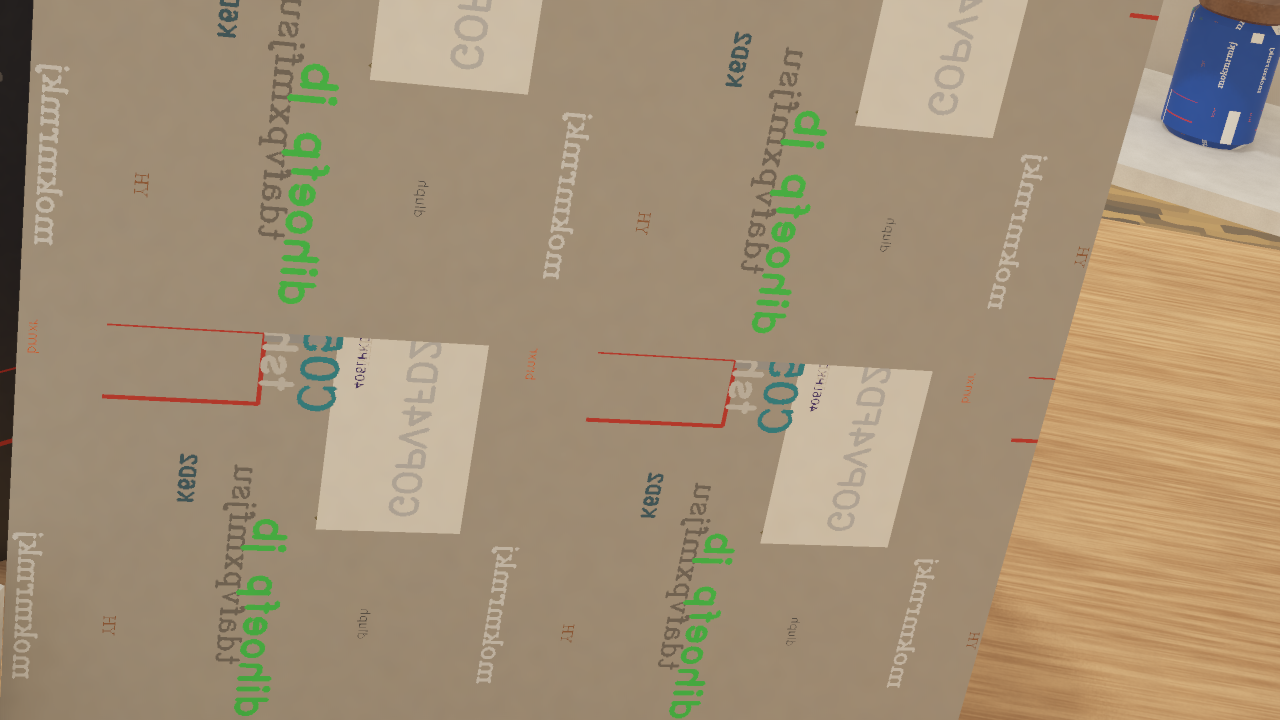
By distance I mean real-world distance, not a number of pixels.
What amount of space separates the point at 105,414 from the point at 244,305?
2.4 cm

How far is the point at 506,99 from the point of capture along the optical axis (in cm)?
26.6

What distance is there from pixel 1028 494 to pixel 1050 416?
0.176 ft

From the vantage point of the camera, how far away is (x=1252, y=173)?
141.4cm

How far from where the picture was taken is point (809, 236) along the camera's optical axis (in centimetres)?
28.5

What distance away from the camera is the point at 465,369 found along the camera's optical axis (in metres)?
0.282

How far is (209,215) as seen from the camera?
263mm

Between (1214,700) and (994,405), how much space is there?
17.2 centimetres

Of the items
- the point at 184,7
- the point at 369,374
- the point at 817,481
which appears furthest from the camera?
the point at 817,481

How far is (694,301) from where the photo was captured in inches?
11.24

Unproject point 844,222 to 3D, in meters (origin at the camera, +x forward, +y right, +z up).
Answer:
(0.285, 0.029, 0.019)

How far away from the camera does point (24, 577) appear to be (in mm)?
281

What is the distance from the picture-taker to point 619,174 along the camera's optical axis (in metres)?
0.274

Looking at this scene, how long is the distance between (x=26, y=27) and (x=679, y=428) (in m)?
0.154

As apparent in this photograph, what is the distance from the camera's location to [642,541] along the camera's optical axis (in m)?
0.302

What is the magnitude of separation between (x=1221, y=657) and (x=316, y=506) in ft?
0.841

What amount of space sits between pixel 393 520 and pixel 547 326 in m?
0.037

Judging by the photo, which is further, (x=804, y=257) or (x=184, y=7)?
(x=804, y=257)

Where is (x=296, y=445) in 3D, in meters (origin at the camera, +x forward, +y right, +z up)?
(0.281, -0.048, -0.012)

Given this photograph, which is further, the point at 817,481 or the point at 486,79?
the point at 817,481

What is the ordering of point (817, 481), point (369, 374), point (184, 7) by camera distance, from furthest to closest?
1. point (817, 481)
2. point (369, 374)
3. point (184, 7)

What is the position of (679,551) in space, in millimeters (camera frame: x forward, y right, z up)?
(304, 6, -29)
